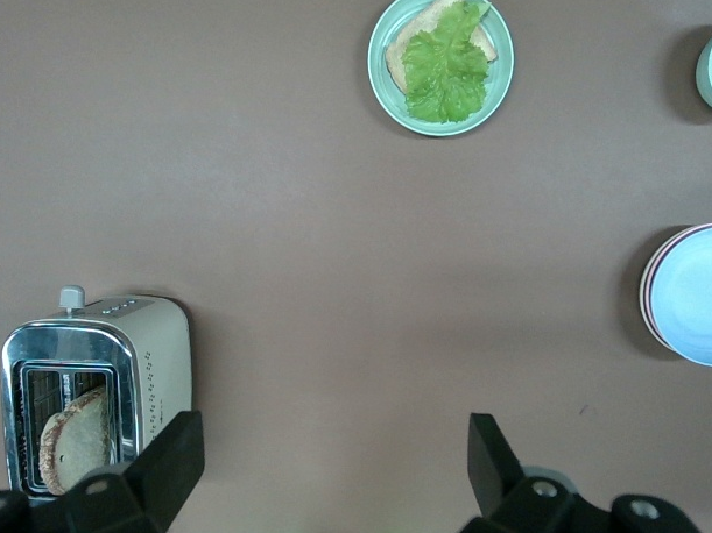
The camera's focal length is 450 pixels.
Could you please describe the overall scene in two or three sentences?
The photograph looks down on a plain greyish-brown surface with a toaster at the lower left, in which a slice of bread is visible. A plate bearing bread and a green lettuce leaf sits near the top, while a stack of plates and part of another light green item appear at the right edge. Two black gripper jaws extend into view from the bottom.
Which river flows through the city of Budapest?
The Danube
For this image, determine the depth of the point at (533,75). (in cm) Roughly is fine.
63 cm
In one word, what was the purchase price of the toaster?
Indeterminable
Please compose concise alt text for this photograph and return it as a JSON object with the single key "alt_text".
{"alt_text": "Overhead view of a table with a toaster holding a slice of bread, a plate of bread and lettuce, and a stack of plates, with black gripper jaws at the lower edge."}
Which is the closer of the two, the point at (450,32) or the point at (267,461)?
the point at (450,32)
